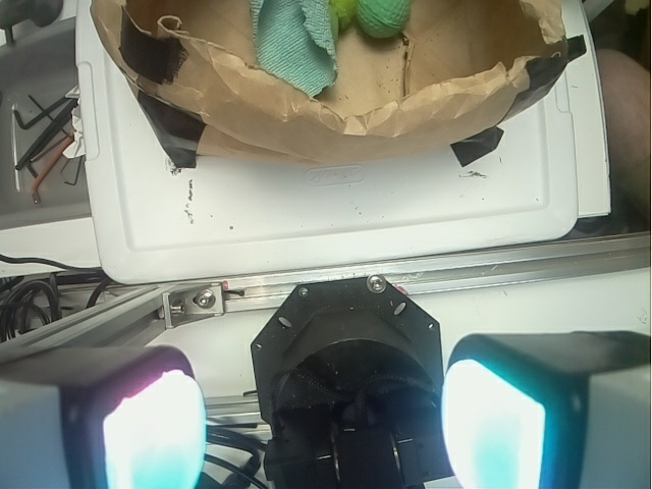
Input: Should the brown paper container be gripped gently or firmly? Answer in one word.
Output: Gently
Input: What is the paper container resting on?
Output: It is resting on a flat white plastic surface that looks like the lid of a storage bin.
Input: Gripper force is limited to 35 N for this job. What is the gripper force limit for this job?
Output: The gripper force limit is 35 N.
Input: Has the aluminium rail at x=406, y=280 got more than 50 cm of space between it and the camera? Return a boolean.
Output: false
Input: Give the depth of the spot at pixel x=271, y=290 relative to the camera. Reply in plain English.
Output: The spot at pixel x=271, y=290 lies at roughly 28.8 cm from the camera.
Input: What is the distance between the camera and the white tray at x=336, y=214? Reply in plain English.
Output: In this image, the depth of the white tray at x=336, y=214 is roughly 28.0 cm.
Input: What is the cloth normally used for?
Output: It is normally used for wiping and cleaning surfaces.
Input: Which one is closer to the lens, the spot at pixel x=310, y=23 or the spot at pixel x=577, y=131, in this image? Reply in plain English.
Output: Of the spot at pixel x=310, y=23 and the spot at pixel x=577, y=131, the lower depth value goes to the spot at pixel x=310, y=23.
